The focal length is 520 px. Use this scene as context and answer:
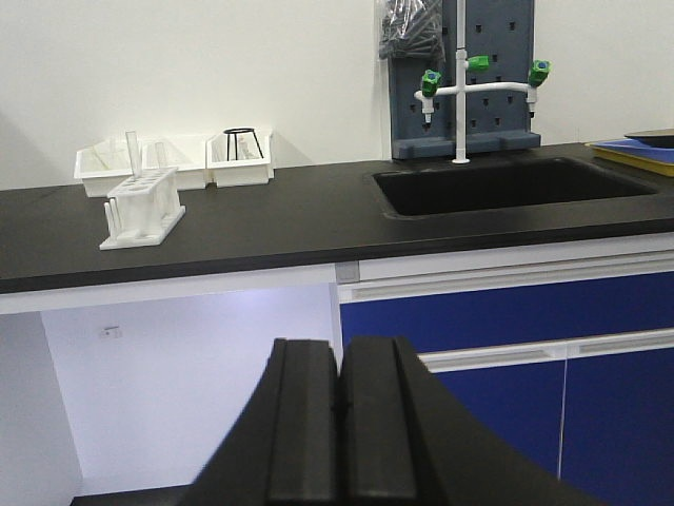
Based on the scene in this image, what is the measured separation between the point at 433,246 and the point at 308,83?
2.668ft

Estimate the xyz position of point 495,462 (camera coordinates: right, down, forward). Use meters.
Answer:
(0.022, 0.032, 0.074)

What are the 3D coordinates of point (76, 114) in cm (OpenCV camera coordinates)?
(-71.6, -33.5, 144.3)

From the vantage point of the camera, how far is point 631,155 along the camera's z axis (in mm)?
1204

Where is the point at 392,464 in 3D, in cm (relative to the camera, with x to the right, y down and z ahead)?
(0.8, 3.4, 7.9)

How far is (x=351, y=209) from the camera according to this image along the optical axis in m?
1.016

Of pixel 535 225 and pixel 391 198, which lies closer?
pixel 535 225

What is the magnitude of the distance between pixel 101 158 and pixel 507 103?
43.47 inches

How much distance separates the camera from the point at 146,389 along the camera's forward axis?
4.227 feet

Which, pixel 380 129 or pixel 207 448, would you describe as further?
pixel 380 129

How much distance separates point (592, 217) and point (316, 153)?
0.841 metres

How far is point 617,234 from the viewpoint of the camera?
0.833 metres

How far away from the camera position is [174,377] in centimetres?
128.5

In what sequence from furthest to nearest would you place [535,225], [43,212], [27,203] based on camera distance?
[27,203] → [43,212] → [535,225]

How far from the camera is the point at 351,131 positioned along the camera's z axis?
4.939ft

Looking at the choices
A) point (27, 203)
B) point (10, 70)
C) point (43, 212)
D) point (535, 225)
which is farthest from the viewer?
point (10, 70)

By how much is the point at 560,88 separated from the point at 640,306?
2.736 feet

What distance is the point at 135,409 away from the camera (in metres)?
1.302

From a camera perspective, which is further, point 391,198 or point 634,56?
point 634,56

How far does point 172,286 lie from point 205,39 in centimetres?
85.1

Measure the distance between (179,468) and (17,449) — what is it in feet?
1.351

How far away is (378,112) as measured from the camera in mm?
1494

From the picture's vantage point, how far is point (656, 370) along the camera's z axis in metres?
0.925
